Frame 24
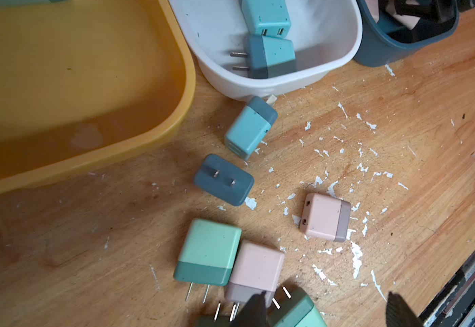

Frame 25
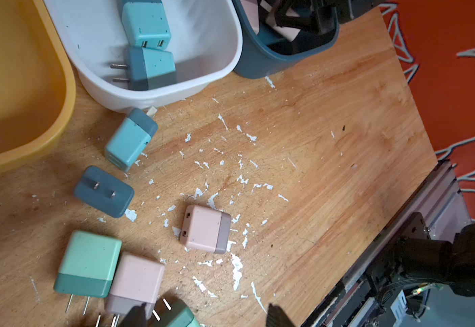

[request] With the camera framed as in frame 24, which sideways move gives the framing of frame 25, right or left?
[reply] right
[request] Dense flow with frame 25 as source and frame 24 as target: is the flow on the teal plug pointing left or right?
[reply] right
